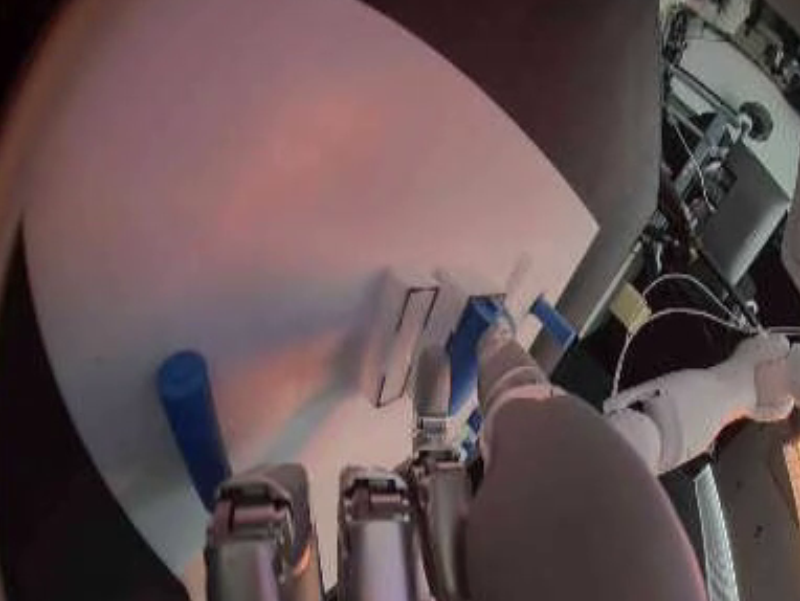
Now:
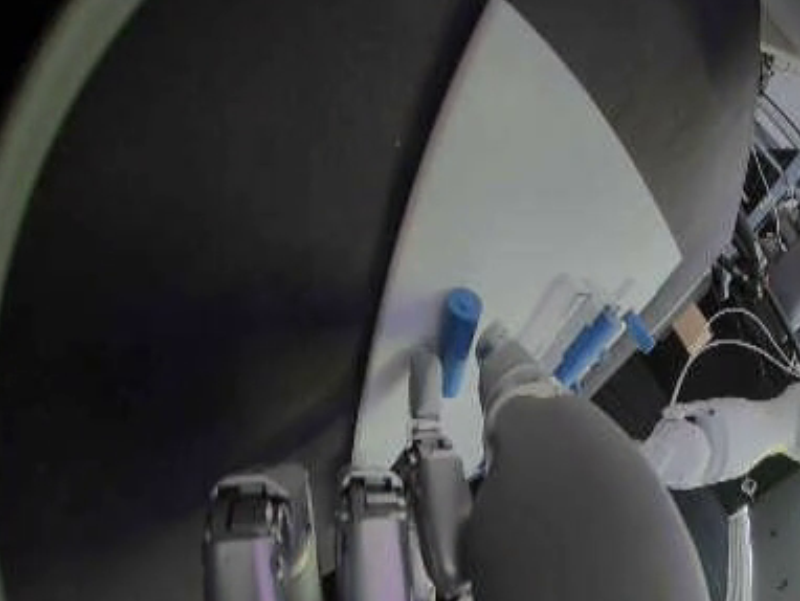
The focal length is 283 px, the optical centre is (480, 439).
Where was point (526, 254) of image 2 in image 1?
[287, 264]
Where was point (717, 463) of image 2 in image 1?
[670, 449]
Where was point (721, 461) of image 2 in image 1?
[675, 446]
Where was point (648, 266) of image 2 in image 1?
[551, 241]
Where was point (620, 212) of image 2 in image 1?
[467, 159]
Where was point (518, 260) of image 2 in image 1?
[275, 279]
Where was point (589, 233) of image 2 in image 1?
[413, 200]
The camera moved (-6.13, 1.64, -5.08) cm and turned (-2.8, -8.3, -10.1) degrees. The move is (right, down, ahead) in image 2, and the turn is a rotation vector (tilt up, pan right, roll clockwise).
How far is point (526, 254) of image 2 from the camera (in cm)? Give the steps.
In image 1: (287, 264)
Lens distortion: too large to triangulate
Estimated depth ≈ 12.3 cm
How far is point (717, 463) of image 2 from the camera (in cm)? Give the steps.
In image 1: (670, 449)
Lens distortion: too large to triangulate
Estimated depth ≈ 35.8 cm
